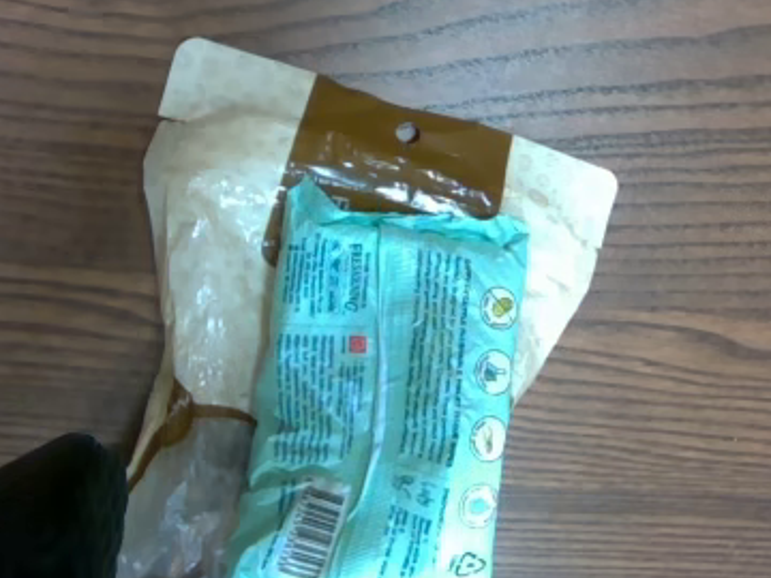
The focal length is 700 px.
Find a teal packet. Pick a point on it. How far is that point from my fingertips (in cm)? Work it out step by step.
Where the fingertips would meet: at (440, 477), depth ≈ 9.5 cm
Teal packet: at (363, 538), depth ≈ 19.8 cm
Forward = object depth - fingertip depth = 19.8 - 9.5 = 10.3 cm
Right of the fingertips ≈ -2.3 cm
Down from the fingertips ≈ 5.4 cm
Straight-line distance = √(forward² + right² + down²) = √(10.3² + (-2.3)² + 5.4²) = 11.9 cm
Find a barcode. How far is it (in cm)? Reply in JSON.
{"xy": [313, 521], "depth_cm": 19.7}
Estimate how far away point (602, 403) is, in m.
0.263
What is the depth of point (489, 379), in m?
0.203
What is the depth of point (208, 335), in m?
0.204
